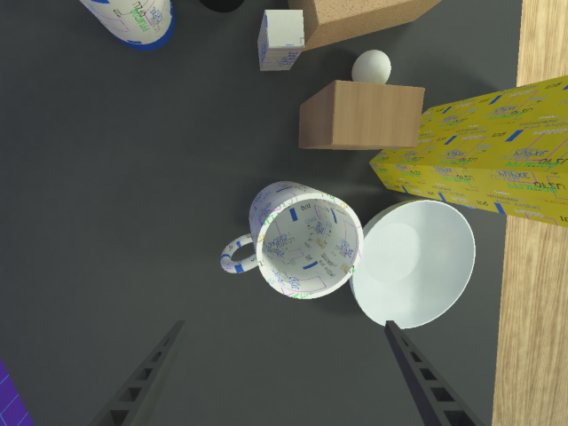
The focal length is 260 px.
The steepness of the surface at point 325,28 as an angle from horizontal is 90 deg.
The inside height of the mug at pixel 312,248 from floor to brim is 10.3 cm.
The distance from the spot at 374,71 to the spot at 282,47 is 10.3 cm.
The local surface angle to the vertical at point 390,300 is 52 deg.
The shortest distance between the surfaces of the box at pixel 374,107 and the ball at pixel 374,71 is 1.5 cm.
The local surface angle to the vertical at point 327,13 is 90 deg.
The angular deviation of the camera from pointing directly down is 17 deg.
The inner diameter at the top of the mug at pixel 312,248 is 8.2 cm.
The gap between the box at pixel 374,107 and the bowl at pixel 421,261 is 6.8 cm.
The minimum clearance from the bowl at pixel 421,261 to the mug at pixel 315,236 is 3.5 cm.
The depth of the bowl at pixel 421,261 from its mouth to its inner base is 4.7 cm.
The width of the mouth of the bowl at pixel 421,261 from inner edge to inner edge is 16.2 cm.
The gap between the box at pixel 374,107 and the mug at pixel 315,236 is 3.8 cm.
